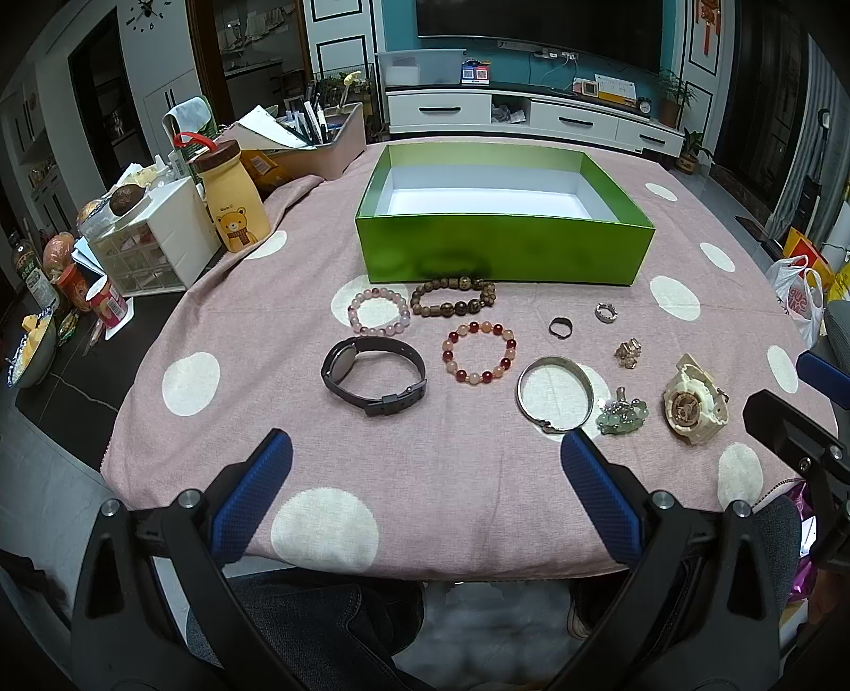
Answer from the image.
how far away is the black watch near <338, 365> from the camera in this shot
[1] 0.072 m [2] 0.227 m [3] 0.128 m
2
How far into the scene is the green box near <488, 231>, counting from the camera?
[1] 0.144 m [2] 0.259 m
2
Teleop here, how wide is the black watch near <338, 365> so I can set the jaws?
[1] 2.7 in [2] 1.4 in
1
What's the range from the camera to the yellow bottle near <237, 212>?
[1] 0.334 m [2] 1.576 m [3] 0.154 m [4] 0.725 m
1
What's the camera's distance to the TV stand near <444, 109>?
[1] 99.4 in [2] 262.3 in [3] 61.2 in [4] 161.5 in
3
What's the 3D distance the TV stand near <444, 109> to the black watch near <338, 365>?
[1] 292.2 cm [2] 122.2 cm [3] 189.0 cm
3
